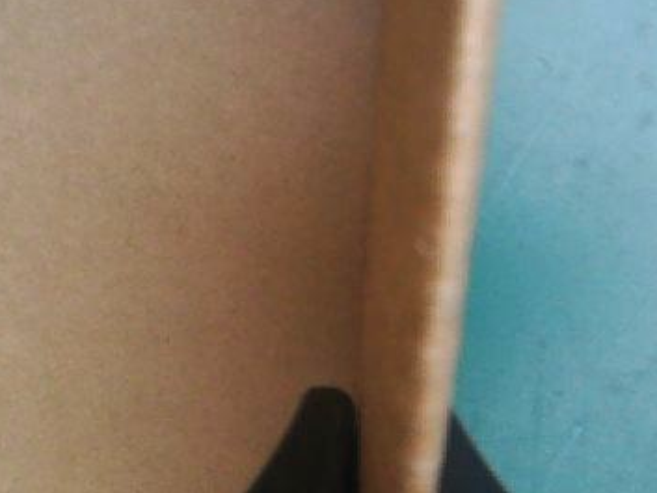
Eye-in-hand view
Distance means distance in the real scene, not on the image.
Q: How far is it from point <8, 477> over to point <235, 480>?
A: about 4.4 centimeters
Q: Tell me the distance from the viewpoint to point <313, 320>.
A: about 17.0 centimeters
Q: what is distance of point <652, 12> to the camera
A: about 16.2 centimeters
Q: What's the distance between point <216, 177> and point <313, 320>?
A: about 3.2 centimeters
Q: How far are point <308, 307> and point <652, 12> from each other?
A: about 8.2 centimeters
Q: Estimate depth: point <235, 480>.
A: about 17.9 centimeters
